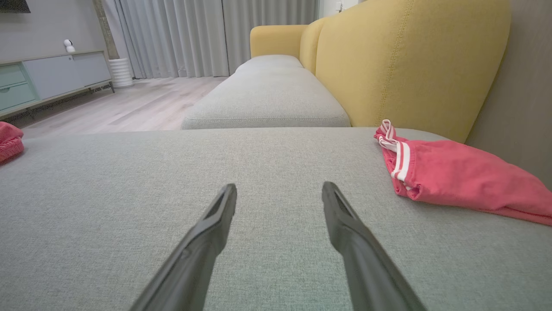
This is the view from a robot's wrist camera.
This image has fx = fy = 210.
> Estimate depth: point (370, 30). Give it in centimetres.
60.5 cm.
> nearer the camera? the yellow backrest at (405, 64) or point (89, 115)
The yellow backrest at (405, 64).
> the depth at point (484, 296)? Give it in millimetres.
164 mm.
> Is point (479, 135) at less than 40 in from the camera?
Yep.
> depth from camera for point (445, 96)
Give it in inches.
21.3 in.
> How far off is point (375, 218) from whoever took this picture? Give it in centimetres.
22.6 cm.
